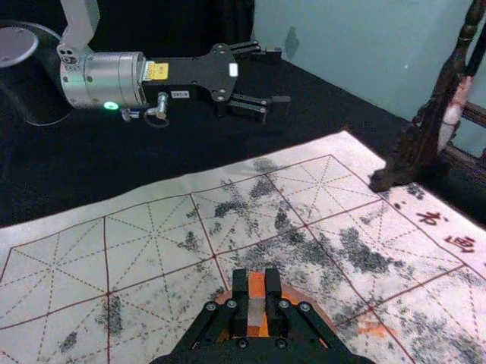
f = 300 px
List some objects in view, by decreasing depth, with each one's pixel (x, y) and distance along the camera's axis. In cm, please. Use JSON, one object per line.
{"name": "calligraphy brush", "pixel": [453, 112], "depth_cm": 26.3}
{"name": "white calligraphy practice cloth", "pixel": [399, 274], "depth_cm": 25.4}

